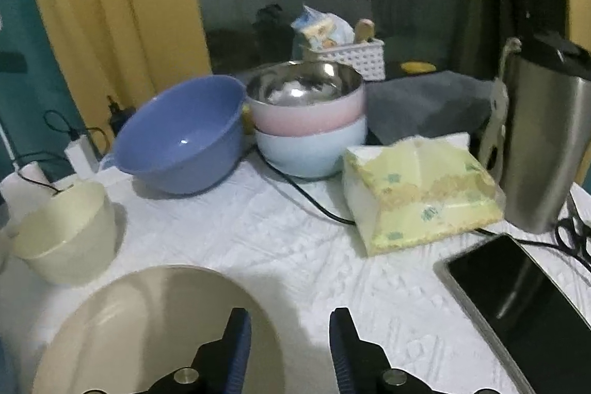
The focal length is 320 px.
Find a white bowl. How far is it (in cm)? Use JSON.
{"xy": [309, 157], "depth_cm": 29.2}
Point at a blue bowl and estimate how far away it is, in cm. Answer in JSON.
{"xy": [180, 143], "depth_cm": 38.7}
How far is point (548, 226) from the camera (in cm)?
21.7
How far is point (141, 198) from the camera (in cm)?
37.9
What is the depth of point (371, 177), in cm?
22.5
